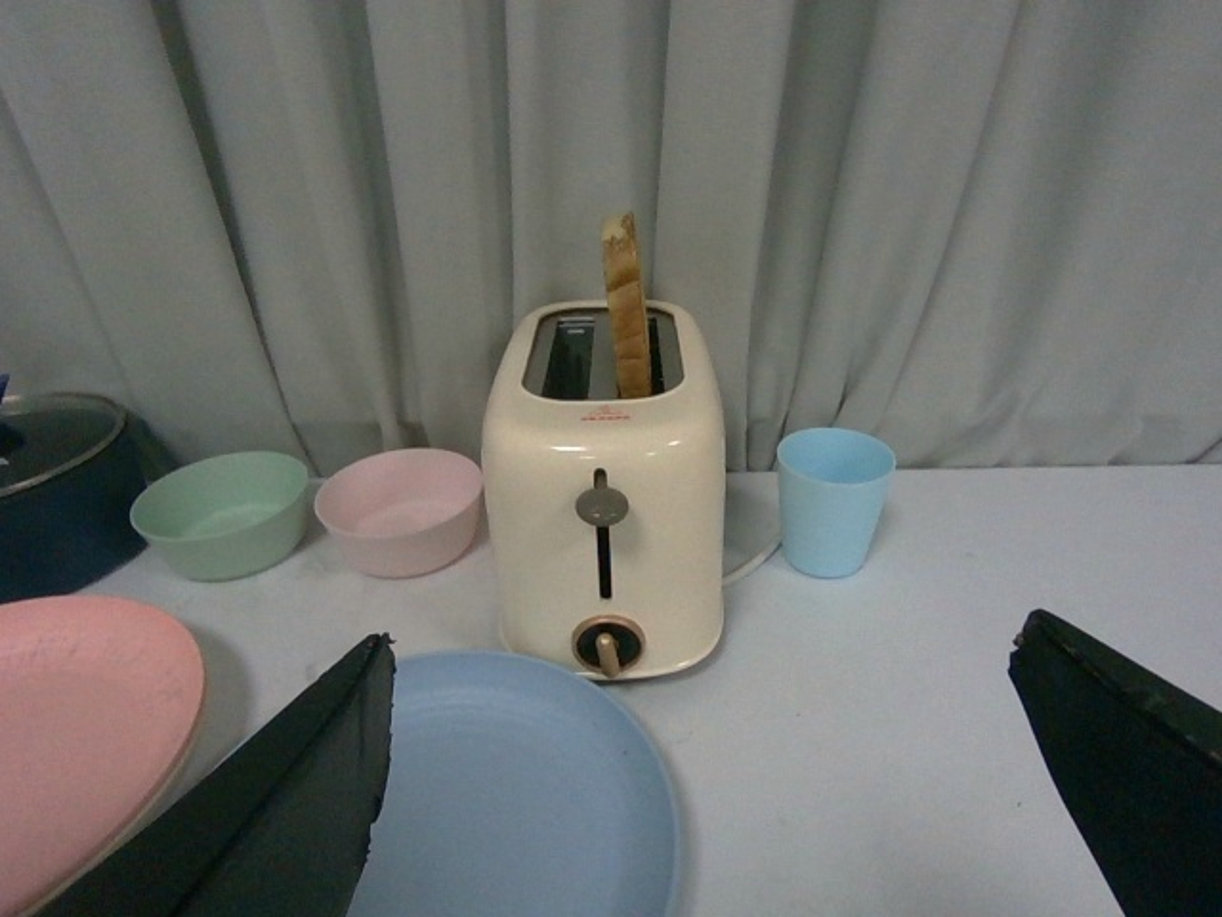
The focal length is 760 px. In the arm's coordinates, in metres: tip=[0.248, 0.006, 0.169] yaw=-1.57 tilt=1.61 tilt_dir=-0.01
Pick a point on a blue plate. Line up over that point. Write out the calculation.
Blue plate: at (527, 803)
Going straight down, the gripper lands: below the image
Offset right in the image: about -0.056 m
Offset up in the image: about 0.174 m
Image right, in the arm's axes = (cos(yaw), sin(yaw)) = (cos(-1.57), sin(-1.57)) = (0.001, -1.000)
Image up, in the arm's axes = (-sin(yaw), cos(yaw)) = (1.000, 0.001)
Move = offset right * image right + offset up * image up = -0.056 * (0.001, -1.000) + 0.174 * (1.000, 0.001) = (0.174, 0.056) m
New position = tip + move = (0.248, 0.006) + (0.174, 0.056) = (0.422, 0.062) m
Distance to move = sqrt(0.174^2 + 0.056^2) = 0.183 m
Lined up before moving (within 0.02 m)? 0.183 >= 0.02, so no
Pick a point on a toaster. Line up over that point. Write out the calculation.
Toaster: at (604, 486)
Going straight down, the gripper lands: below the image
Offset right in the image: about -0.014 m
Offset up in the image: about 0.240 m
Image right, in the arm's axes = (cos(yaw), sin(yaw)) = (cos(-1.57), sin(-1.57)) = (0.001, -1.000)
Image up, in the arm's axes = (-sin(yaw), cos(yaw)) = (1.000, 0.001)
Move = offset right * image right + offset up * image up = -0.014 * (0.001, -1.000) + 0.240 * (1.000, 0.001) = (0.240, 0.014) m
New position = tip + move = (0.248, 0.006) + (0.240, 0.014) = (0.488, 0.020) m
Distance to move = sqrt(0.240^2 + 0.014^2) = 0.240 m
Lined up before moving (within 0.02 m)? 0.240 >= 0.02, so no
